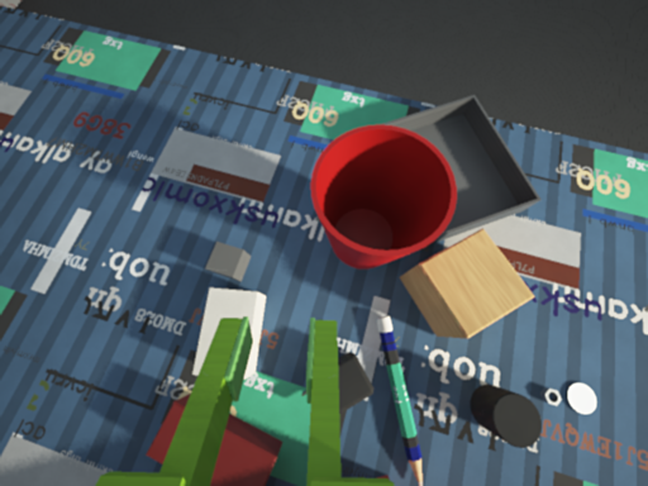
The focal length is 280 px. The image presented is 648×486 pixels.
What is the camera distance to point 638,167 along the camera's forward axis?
0.837 feet

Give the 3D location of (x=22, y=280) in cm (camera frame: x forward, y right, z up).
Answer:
(23.1, -24.7, -3.1)

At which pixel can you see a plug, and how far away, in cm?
(351, 382), 18.6 cm

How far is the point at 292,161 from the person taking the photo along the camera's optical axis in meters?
0.260

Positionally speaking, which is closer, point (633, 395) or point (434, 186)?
point (434, 186)

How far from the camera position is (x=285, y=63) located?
4.862 feet

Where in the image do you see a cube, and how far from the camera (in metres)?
(466, 287), 0.175 metres

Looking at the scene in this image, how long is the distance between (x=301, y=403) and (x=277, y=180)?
7.13 inches

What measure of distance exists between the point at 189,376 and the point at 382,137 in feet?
0.703

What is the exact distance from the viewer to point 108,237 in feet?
0.790

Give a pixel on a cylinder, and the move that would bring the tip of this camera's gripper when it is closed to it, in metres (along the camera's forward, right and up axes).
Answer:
(506, 415), offset (0.072, 0.128, -0.075)

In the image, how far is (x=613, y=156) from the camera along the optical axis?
0.849 ft

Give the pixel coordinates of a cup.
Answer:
(381,194)

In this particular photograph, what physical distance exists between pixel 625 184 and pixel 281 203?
305 mm

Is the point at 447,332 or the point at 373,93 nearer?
the point at 447,332

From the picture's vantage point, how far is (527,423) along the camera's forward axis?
17.3cm

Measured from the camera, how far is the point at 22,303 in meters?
0.226

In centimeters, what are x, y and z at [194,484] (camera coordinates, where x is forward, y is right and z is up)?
(6.3, -2.9, -5.4)

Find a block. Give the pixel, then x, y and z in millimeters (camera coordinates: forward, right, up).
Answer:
(230, 308), at (195, -64, -45)

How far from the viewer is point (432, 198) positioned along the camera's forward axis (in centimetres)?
17.0

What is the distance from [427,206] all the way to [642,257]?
207 millimetres

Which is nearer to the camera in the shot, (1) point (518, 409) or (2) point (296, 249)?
(1) point (518, 409)

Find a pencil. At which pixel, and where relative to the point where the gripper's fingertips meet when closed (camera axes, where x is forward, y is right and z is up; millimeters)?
(400, 396), offset (93, 69, -75)
